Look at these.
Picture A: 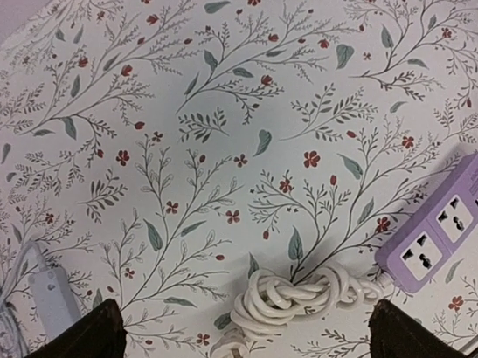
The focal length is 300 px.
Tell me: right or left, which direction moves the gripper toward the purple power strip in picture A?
Right.
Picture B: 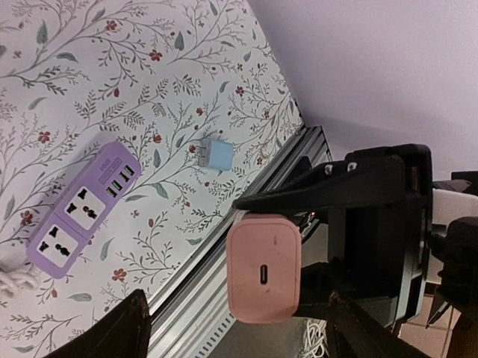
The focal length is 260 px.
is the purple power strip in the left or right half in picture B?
Left.
